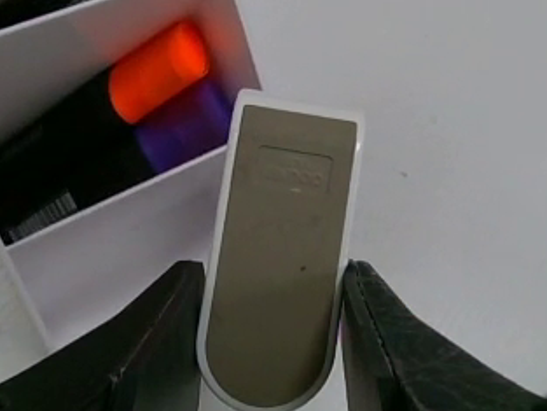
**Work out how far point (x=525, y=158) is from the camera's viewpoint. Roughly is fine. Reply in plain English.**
By my estimate, point (x=525, y=158) is 37 cm from the camera.

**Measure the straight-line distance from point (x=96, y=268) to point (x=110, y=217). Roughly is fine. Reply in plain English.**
Straight-line distance, point (x=96, y=268) to point (x=110, y=217): 5 cm.

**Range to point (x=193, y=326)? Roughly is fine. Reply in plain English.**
From where the picture was taken, point (x=193, y=326) is about 13 cm away.

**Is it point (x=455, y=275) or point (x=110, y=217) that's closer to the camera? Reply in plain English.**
Measured from the camera, the closer of point (x=455, y=275) and point (x=110, y=217) is point (x=110, y=217).

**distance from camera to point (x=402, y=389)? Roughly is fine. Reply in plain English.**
The picture puts point (x=402, y=389) at a depth of 8 cm.

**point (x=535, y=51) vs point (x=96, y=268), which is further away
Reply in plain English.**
In this photo, of point (x=535, y=51) and point (x=96, y=268), the more distant one is point (x=535, y=51).

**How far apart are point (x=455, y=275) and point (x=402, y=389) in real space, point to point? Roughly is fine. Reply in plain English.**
Point (x=455, y=275) and point (x=402, y=389) sit about 28 cm from each other.

